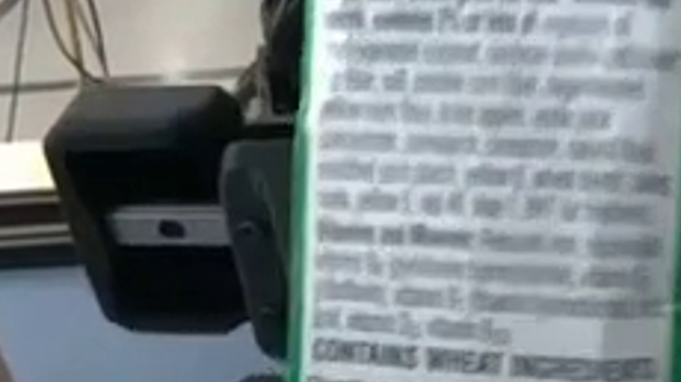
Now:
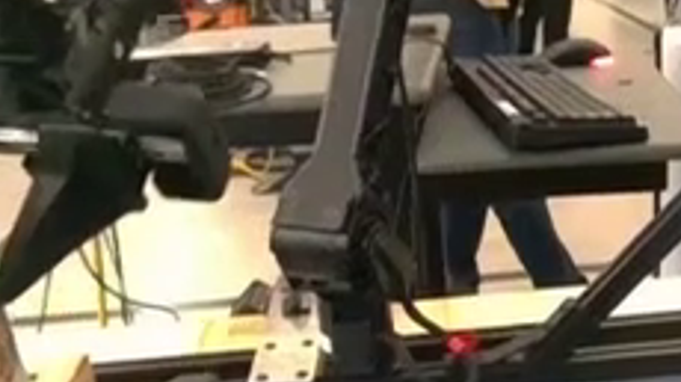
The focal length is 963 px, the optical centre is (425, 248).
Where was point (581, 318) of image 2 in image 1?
hidden
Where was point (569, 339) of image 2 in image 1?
hidden
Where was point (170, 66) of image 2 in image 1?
out of view
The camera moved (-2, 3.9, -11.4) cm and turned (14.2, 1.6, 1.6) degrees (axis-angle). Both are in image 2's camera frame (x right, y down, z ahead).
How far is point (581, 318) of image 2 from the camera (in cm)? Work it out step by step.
Match in image 1: hidden, so can't triangulate
Depth ≈ 70.1 cm
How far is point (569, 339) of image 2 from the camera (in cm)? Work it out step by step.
Match in image 1: hidden, so can't triangulate
Depth ≈ 70.5 cm
